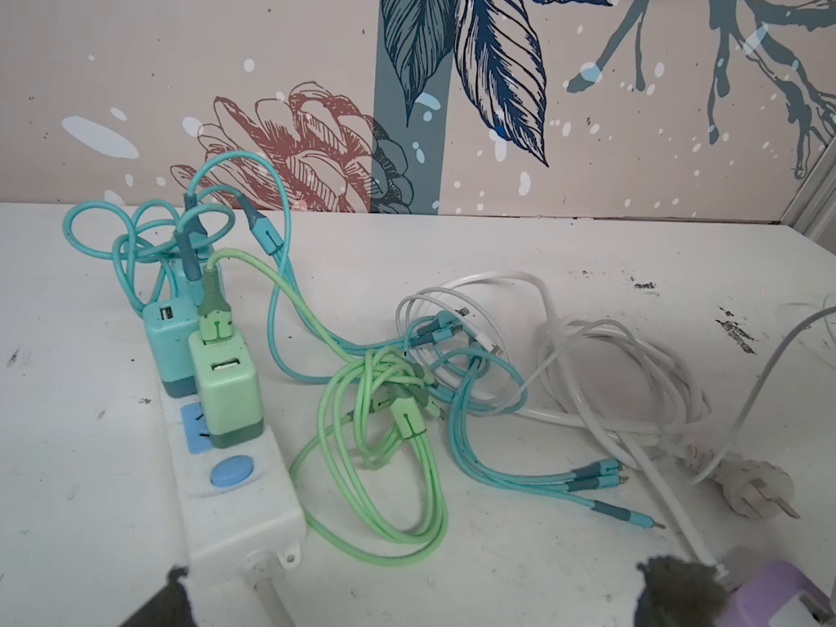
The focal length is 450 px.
If the white power strip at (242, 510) and the plug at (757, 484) are sorted by x with reverse=True, which ends up last, the white power strip or the plug?
The white power strip
Splitting the picture with one vertical line so the plug and the white power strip land on different sides, which side gets the white power strip: right or left?
Left
